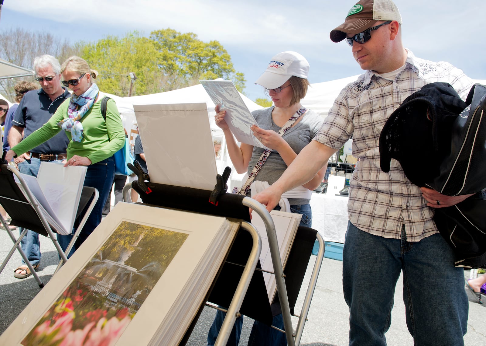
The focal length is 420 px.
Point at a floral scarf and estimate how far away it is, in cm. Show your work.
Position in the image: (79, 113)
Edge pixels: (71, 137), (93, 82)
Apparent span = √((93 − 71)² + (137 − 82)²) = 59 px
Actual span ≈ 36.0 cm
Distance = focal length × actual span / apparent span = 420 × 36.0 / 59 = 256.3 cm
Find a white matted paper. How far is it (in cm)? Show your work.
Position in the image: (283, 242)
Edge pixels: (268, 299), (281, 211)
Apparent span = √((281 − 268)² + (299 − 211)²) = 89 px
Actual span ≈ 32.6 cm
Distance = focal length × actual span / apparent span = 420 × 32.6 / 89 = 153.8 cm
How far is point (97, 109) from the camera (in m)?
2.633
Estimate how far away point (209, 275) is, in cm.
107.7
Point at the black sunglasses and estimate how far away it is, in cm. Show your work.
Position in the image: (364, 35)
Edge pixels: (347, 43), (391, 21)
Apparent span = √((391 − 347)² + (43 − 21)²) = 49 px
Actual span ≈ 17.0 cm
Distance = focal length × actual span / apparent span = 420 × 17.0 / 49 = 145.7 cm
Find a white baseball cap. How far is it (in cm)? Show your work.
Position in the image: (283, 69)
Edge pixels: (255, 83), (305, 59)
Apparent span = √((305 − 255)² + (83 − 59)²) = 55 px
Actual span ≈ 25.2 cm
Distance = focal length × actual span / apparent span = 420 × 25.2 / 55 = 192.4 cm
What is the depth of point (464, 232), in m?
1.338
